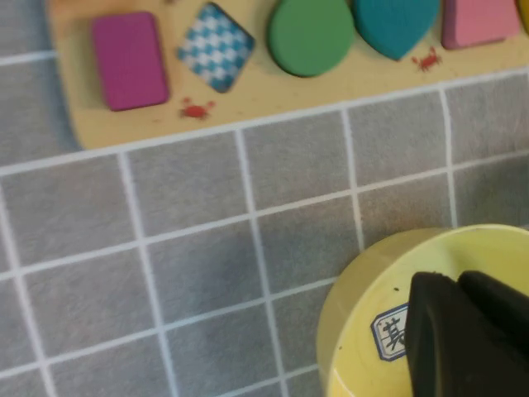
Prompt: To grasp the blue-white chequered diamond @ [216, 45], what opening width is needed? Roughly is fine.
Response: 1 inch

